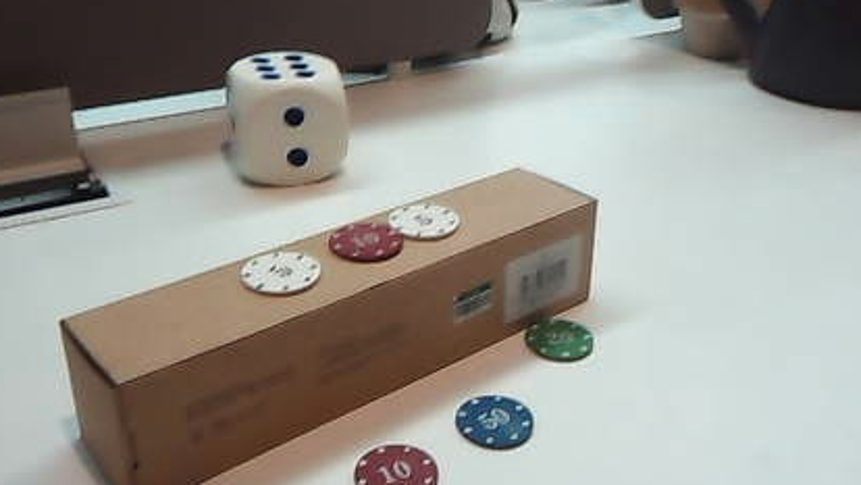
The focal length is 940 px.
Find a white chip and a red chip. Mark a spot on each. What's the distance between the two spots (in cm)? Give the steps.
White chip: at (281, 273), depth ≈ 45.6 cm
Red chip: at (396, 475), depth ≈ 42.8 cm
Gap across the image ≈ 10.6 cm
Depth gap = 45.6 − 42.8 = 2.8 cm
Distance = √(gap across the image² + depth gap²) = √(10.6² + 2.8²) = 11.0 cm
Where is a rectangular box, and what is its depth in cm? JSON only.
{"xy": [198, 373], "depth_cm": 40.2}
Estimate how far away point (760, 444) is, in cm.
45.5
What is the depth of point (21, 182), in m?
0.695
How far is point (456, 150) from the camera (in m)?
0.765
